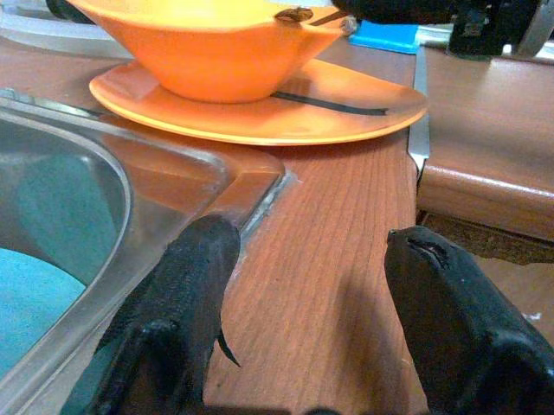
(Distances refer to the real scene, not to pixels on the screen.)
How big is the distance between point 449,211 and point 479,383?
0.189 metres

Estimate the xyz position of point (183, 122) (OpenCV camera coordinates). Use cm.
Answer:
(-5.5, -5.2, 20.2)

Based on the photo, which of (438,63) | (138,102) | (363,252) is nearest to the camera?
(363,252)

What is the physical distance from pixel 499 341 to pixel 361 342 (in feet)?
0.183

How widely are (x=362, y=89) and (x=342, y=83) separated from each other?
21 millimetres

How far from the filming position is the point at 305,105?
0.261 m

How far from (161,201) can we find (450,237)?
20.6cm

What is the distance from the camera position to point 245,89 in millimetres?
229

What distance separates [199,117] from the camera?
0.214 m

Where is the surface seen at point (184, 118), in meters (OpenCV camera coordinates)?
(-0.056, -0.055, 0.207)

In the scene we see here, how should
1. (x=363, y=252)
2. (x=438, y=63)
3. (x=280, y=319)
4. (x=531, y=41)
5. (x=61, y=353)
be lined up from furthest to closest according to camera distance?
(x=438, y=63) → (x=531, y=41) → (x=363, y=252) → (x=280, y=319) → (x=61, y=353)

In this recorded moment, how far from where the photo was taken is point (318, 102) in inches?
10.56

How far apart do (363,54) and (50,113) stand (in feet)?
1.395

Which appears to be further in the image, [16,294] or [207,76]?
[16,294]

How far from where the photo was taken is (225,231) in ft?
0.313

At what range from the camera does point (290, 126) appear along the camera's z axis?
227 mm

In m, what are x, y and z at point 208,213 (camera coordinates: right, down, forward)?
(-0.029, 0.001, 0.144)

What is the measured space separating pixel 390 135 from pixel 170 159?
0.491ft

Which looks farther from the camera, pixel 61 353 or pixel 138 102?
pixel 138 102

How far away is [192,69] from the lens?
8.00 inches

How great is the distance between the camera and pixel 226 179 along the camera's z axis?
16.8cm

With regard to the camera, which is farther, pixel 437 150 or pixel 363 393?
pixel 437 150

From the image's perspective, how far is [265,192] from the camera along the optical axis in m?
0.162
